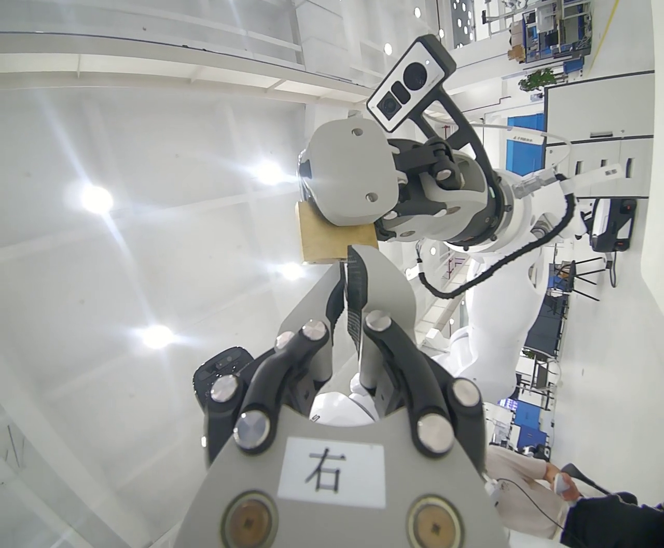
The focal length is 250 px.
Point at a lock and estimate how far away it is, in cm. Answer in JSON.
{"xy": [327, 239], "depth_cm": 13.8}
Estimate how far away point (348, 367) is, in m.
4.43
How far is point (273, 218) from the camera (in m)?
3.27
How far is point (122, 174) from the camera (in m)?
2.13
